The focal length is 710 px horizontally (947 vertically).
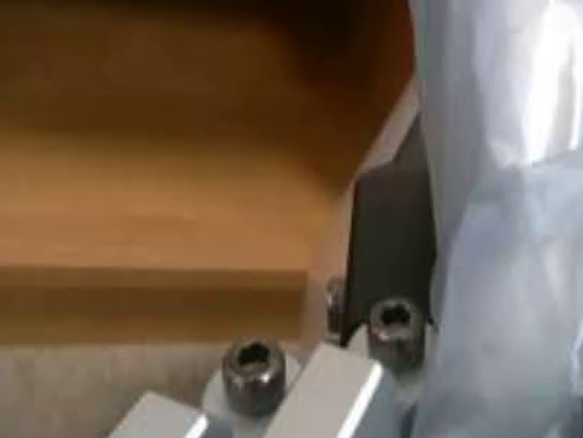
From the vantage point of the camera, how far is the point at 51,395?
43.3 centimetres

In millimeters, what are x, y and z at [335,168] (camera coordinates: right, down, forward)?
(31, -26, 486)

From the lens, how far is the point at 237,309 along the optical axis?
44.6 cm

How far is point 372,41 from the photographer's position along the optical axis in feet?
1.71

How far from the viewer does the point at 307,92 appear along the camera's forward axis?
523mm

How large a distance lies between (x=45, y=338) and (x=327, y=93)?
223 millimetres

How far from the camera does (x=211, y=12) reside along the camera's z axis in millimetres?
554

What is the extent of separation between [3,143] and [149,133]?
82 millimetres

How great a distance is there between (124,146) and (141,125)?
0.061 ft

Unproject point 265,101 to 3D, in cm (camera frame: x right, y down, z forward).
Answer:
(-1.7, -6.3, 51.0)

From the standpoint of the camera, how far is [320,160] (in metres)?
0.49

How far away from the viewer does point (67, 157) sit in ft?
1.46

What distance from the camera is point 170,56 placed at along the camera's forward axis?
1.694 feet

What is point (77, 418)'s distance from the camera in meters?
0.43

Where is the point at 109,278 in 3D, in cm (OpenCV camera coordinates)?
(-9.7, 2.3, 41.2)
